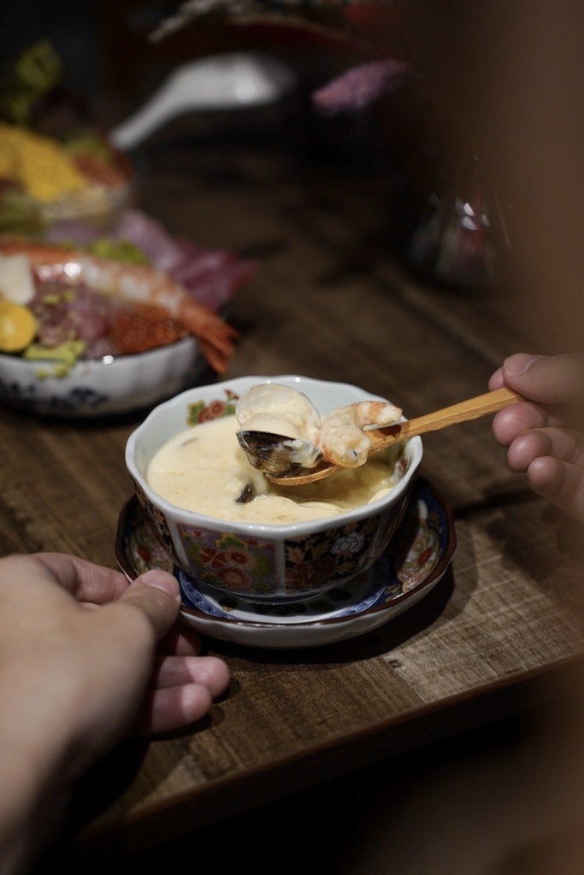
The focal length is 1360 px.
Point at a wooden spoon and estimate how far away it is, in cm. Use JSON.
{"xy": [407, 432], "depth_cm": 52.5}
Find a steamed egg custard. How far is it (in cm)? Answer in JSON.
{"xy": [244, 487], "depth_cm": 52.8}
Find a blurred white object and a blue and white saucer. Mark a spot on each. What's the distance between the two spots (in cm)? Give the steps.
Blurred white object: at (208, 91), depth ≈ 95.7 cm
Blue and white saucer: at (317, 612), depth ≈ 53.1 cm
Gap in the image plane ≈ 31.9 cm
Depth gap = 95.7 − 53.1 = 42.6 cm
Straight-line distance = √(gap in the image plane² + depth gap²) = √(31.9² + 42.6²) = 53.2 cm
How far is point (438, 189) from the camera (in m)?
0.793
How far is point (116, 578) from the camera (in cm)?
51.7
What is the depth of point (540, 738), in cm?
56.7
